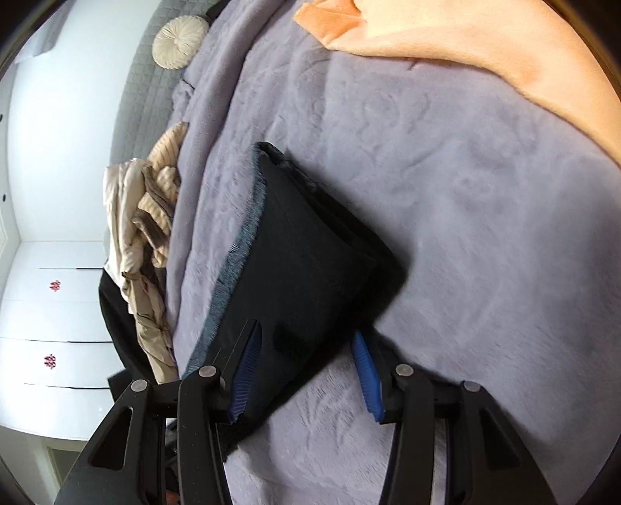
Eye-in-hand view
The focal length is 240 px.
What depth would a depth sensor at the camera report for pixel [447, 335] (centimetres)?
7.1

In terms of depth, which comes first from the camera: pixel [150, 313] or pixel [437, 291]?
pixel [437, 291]

How far is pixel [157, 374] from me, looking through this camera (centimetres)?
60.0

From this vantage point, how far off is pixel [135, 141] (centimetres)?
127.8

Need depth of pixel [297, 302] from the camera. Report lengths in centimetres.
12.9

How far does pixel [297, 302] sit from pixel [157, 374] (centimetres)?
74.5

